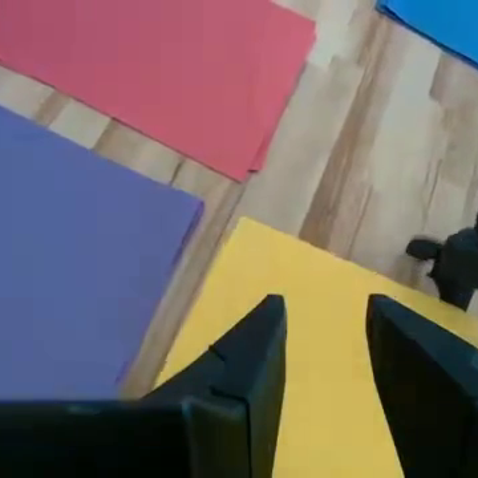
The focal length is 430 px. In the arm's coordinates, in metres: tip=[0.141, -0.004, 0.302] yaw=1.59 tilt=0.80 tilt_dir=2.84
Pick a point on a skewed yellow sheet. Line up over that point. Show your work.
Skewed yellow sheet: pixel (333, 444)
Going straight down, the gripper lands at: (198, 392)
Error right in the image ~ 0.127 m
Error up in the image ~ -0.042 m
Image right, in the arm's axes = (cos(yaw), sin(yaw)) = (cos(1.59), sin(1.59)) = (-0.019, 1.000)
Image up, in the arm's axes = (-sin(yaw), cos(yaw)) = (-1.000, -0.019)
Move = error right * image right + error up * image up = 0.127 * (-0.019, 1.000) + (-0.042) * (-1.000, -0.019) = (0.040, 0.128) m
New position = tip + move = (0.141, -0.004) + (0.040, 0.128) = (0.181, 0.124) m
Distance to move = sqrt(0.040**2 + 0.128**2) = 0.134 m
Lined up already (within 0.02 m)? 0.134 >= 0.02, so no
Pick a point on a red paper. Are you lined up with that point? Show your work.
Red paper: pixel (183, 65)
Going straight down, the gripper lands at: (198, 392)
Error right in the image ~ -0.047 m
Error up in the image ~ 0.340 m
Image right, in the arm's axes = (cos(yaw), sin(yaw)) = (cos(1.59), sin(1.59)) = (-0.019, 1.000)
Image up, in the arm's axes = (-sin(yaw), cos(yaw)) = (-1.000, -0.019)
Move = error right * image right + error up * image up = -0.047 * (-0.019, 1.000) + 0.340 * (-1.000, -0.019) = (-0.339, -0.053) m
New position = tip + move = (0.141, -0.004) + (-0.339, -0.053) = (-0.198, -0.057) m
Distance to move = sqrt((-0.339)**2 + (-0.053)**2) = 0.343 m
Lined up (within 0.02 m)? 0.343 >= 0.02, so no
